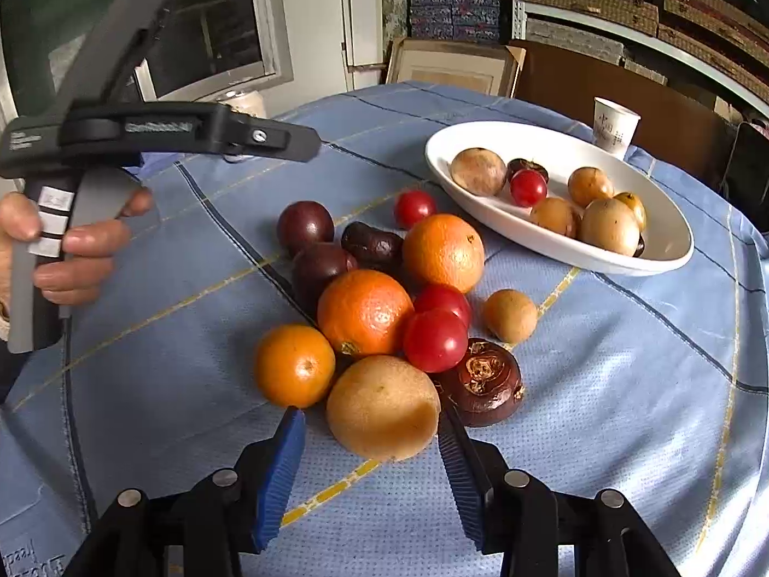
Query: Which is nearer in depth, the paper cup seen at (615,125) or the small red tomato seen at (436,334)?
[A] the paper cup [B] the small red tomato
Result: [B]
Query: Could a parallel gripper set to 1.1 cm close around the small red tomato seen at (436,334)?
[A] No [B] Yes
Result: [A]
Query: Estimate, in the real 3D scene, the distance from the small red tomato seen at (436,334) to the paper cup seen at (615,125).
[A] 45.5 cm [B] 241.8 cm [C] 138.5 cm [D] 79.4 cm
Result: [A]
